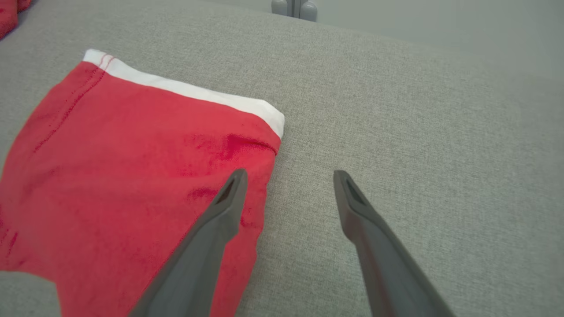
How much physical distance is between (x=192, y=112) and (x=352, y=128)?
13.0 cm

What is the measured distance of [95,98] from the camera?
0.149 metres

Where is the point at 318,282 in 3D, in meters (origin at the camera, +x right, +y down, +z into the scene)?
(0.024, 0.082, 0.142)

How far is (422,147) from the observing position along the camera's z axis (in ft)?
0.605

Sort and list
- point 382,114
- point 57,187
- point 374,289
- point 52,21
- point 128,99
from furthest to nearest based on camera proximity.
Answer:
point 52,21 > point 382,114 > point 128,99 > point 57,187 > point 374,289

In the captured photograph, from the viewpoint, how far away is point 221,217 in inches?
3.13

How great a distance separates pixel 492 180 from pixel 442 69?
131 mm

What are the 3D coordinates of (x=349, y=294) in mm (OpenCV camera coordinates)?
(44, 88, 139)

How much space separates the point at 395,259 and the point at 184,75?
0.228 metres

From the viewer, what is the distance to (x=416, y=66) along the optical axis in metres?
0.235

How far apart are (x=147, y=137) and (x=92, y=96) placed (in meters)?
0.055

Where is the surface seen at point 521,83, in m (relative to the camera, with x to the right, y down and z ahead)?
(0.273, -0.086, 0.234)

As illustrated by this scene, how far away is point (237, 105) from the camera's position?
0.507 ft

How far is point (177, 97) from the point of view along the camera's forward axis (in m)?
0.154

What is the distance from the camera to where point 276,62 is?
0.225m

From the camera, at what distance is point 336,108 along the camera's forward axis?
19.9cm

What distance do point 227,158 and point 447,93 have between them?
22.7 cm

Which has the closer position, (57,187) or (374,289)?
(374,289)

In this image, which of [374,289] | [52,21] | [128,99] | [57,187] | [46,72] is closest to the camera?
[374,289]

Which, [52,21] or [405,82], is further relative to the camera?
[52,21]

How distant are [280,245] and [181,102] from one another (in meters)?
0.122

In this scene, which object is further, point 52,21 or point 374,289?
point 52,21

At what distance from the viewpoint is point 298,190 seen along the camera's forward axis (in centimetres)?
16.5
